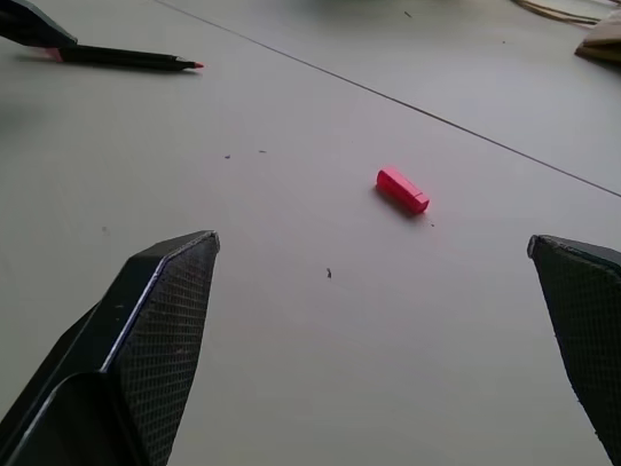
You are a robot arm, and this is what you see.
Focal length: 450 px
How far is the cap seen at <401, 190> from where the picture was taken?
23.4 cm
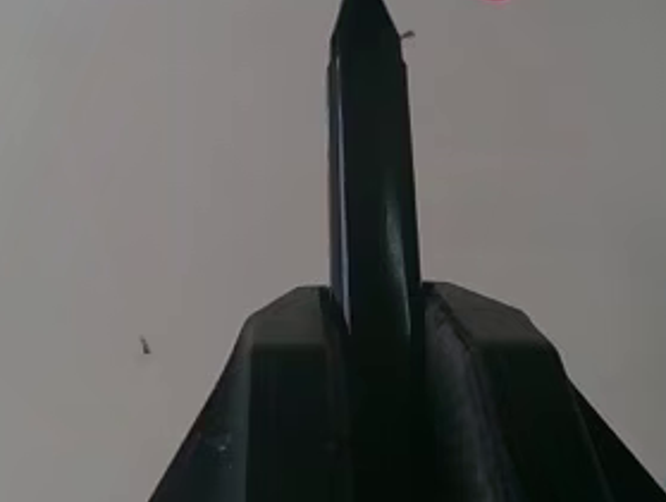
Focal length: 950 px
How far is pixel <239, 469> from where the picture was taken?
6.6 cm
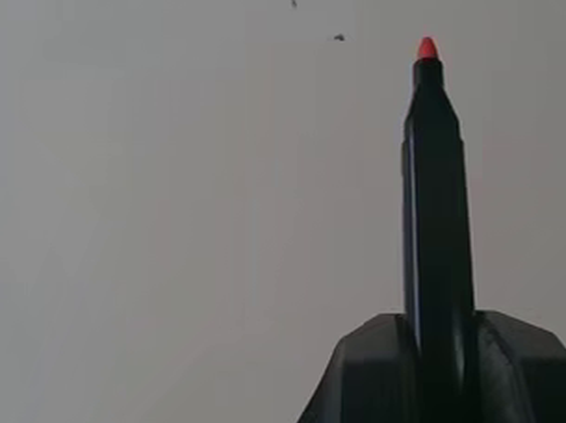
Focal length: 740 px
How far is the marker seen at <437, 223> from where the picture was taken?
9.3 cm
